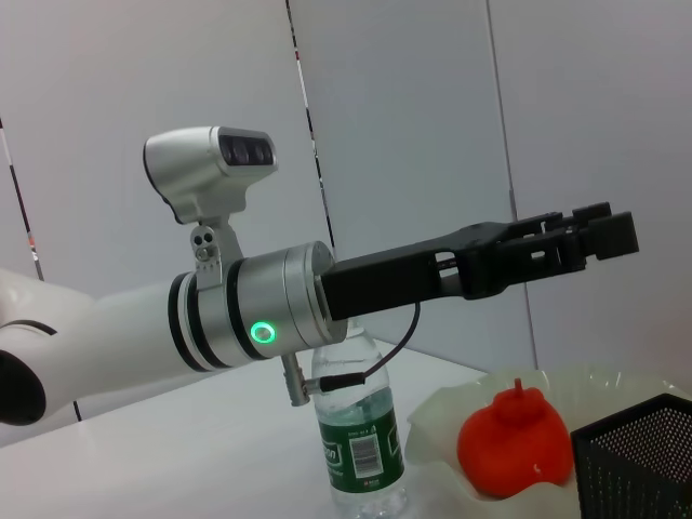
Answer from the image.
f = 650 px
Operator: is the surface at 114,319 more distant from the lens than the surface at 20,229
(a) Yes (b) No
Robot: b
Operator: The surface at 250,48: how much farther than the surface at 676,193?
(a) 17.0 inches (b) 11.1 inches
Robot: a
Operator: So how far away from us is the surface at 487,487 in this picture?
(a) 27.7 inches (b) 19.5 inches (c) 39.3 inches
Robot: b
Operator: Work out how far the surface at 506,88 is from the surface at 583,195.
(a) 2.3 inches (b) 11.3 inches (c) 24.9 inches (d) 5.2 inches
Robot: d
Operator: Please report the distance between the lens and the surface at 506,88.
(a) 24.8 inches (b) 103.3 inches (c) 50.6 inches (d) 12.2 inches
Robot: a
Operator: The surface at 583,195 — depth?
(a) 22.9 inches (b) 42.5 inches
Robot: a
